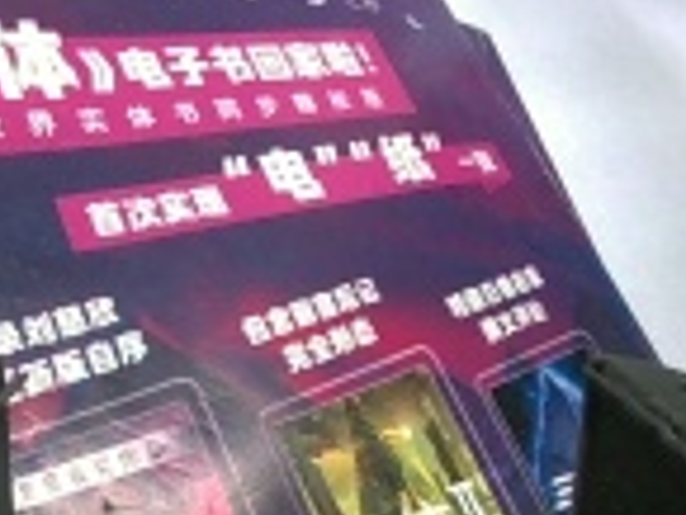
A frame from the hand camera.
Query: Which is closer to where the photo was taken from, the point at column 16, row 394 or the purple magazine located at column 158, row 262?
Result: The point at column 16, row 394
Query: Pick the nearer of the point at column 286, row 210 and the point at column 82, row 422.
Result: The point at column 82, row 422
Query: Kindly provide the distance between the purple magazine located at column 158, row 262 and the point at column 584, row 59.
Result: Around 21.5 centimeters
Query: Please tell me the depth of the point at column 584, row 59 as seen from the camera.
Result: Around 33.5 centimeters
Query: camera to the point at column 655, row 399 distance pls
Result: Around 9.3 centimeters
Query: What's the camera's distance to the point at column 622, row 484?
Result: Around 9.4 centimeters
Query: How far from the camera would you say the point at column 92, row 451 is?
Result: Around 12.9 centimeters
